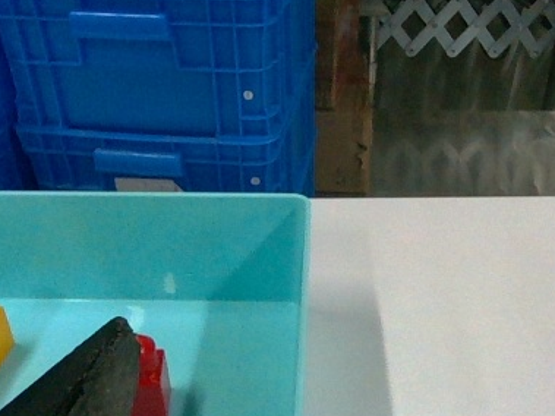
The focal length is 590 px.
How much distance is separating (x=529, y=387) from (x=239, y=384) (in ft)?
0.670

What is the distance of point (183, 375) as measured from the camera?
421 mm

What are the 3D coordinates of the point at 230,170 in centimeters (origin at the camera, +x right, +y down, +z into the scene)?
(-5.3, -4.3, 68.2)

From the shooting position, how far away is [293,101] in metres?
0.771

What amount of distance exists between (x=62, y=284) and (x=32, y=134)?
281 mm

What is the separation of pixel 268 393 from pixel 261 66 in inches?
13.78

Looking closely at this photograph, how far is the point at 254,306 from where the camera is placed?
1.569ft

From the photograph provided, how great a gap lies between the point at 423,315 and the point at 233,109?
0.311m

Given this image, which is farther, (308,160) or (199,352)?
(308,160)

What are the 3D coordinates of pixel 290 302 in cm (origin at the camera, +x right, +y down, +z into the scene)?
(1.1, 7.7, 48.1)

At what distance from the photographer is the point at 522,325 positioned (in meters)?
0.460

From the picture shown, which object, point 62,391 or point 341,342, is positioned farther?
point 341,342

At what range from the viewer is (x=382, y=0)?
1466mm

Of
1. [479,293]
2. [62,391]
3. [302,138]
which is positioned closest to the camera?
[62,391]

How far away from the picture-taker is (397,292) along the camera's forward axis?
49.7cm

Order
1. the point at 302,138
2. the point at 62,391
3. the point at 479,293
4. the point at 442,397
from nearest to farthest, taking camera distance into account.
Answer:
1. the point at 62,391
2. the point at 442,397
3. the point at 479,293
4. the point at 302,138

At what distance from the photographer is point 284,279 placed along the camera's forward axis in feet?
1.547

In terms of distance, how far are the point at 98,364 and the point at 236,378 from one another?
0.346m

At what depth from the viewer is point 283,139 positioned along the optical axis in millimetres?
706

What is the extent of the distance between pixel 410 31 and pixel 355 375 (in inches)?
49.07

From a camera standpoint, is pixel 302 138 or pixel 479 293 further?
pixel 302 138

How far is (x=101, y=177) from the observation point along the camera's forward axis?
72.0cm

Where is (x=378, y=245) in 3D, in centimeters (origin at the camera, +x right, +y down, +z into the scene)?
(9.6, 3.6, 55.5)
